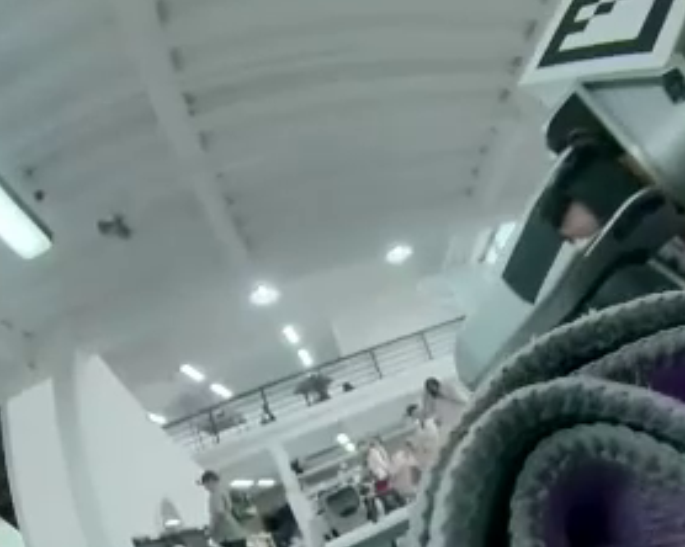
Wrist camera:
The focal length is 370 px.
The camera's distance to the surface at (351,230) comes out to 316cm.
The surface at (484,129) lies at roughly 263cm from the camera.
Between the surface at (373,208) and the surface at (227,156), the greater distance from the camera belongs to the surface at (373,208).
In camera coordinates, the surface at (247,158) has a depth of 242cm.
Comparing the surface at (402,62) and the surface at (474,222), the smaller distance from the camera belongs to the surface at (402,62).
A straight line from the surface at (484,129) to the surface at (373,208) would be 104cm long.
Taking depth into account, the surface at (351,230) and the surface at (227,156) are 114cm apart.
